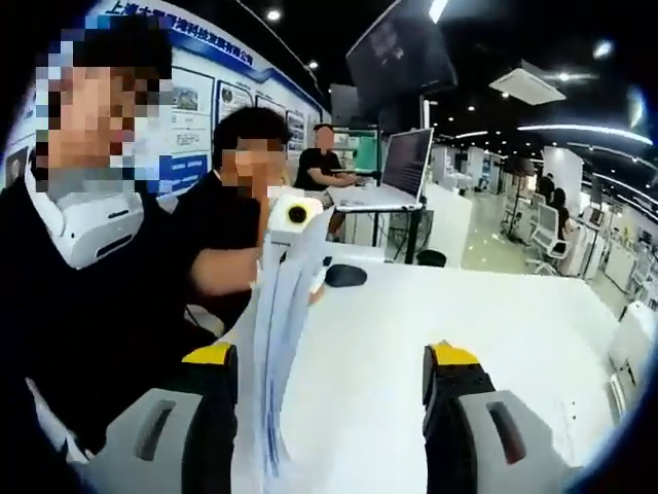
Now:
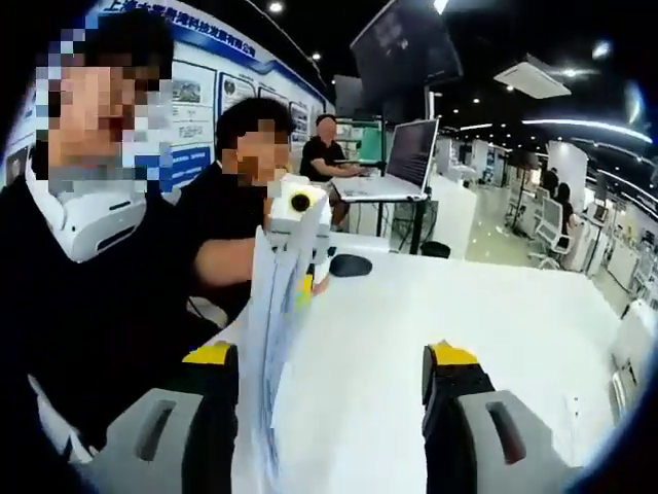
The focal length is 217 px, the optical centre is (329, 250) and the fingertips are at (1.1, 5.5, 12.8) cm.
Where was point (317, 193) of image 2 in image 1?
[313, 205]
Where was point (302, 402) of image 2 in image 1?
[302, 407]
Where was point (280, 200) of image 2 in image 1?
[277, 211]
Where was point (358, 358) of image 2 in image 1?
[355, 365]
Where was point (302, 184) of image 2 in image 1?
[299, 196]
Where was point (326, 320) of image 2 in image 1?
[323, 328]
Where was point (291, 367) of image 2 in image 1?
[293, 372]
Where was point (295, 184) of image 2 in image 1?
[292, 196]
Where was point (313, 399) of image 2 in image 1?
[312, 404]
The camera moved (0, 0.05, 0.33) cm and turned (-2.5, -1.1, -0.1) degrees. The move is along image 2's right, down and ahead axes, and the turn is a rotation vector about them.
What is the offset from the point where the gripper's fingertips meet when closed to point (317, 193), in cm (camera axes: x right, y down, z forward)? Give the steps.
Match in image 1: (313, 205)
Lens distortion: small
Without the rotation = (313, 205) rotated by (2.5, 1.1, 0.1) degrees = (317, 195)
Shift in y = 195 − 193 = 2 px, too small to triangulate
Depth ≈ 25.1 cm
Right of the camera ≈ -1.5 cm
Down from the camera ≈ -6.7 cm
Offset = (right, down, depth) − fingertips = (-1.5, -6.7, 25.1) − (1.1, 5.5, 12.8) = (-2.6, -12.2, 12.3) cm
If I closed now, would that point be between the fingertips? no
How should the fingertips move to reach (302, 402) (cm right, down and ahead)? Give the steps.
Match in image 1: (302, 407)
Lens distortion: too large to triangulate
Depth ≈ 22.1 cm
Right of the camera ≈ -3.4 cm
Down from the camera ≈ 19.1 cm
Offset = (right, down, depth) − fingertips = (-3.4, 19.1, 22.1) − (1.1, 5.5, 12.8) = (-4.5, 13.6, 9.3) cm
If I closed now, would that point be between the fingertips? no
